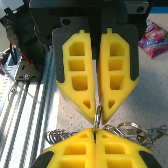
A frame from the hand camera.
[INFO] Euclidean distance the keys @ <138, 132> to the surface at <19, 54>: 40.8 centimetres
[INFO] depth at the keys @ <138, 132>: 28.9 centimetres
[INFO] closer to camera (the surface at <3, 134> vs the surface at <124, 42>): the surface at <124, 42>
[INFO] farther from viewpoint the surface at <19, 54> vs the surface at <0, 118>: the surface at <19, 54>
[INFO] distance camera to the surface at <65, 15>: 10.8 centimetres
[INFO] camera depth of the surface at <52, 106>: 34.4 centimetres
